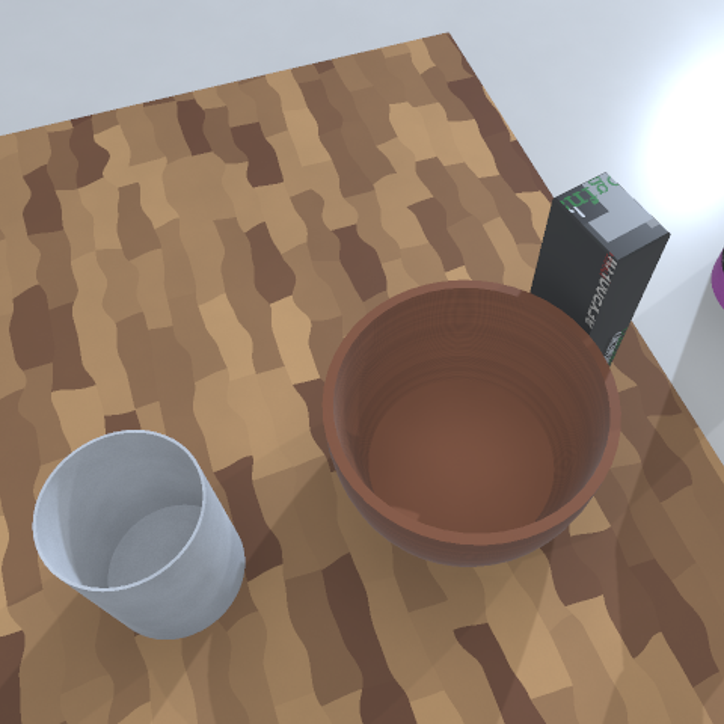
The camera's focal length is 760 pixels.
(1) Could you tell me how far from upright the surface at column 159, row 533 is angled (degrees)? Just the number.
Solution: 90
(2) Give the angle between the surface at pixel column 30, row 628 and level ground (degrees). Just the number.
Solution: 0
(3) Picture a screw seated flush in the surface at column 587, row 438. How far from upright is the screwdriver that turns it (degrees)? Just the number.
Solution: 81
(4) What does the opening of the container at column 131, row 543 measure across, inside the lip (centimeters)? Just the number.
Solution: 5.3
